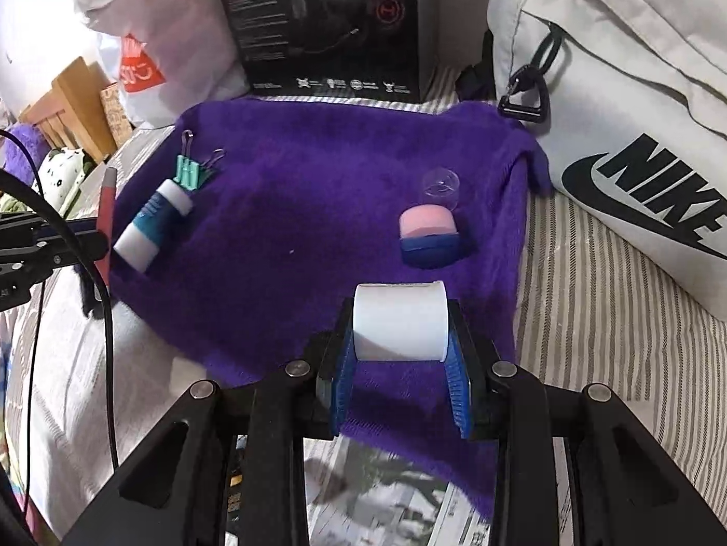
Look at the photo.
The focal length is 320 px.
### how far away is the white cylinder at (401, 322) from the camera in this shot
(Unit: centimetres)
10.2

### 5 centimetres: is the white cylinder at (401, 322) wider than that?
No.

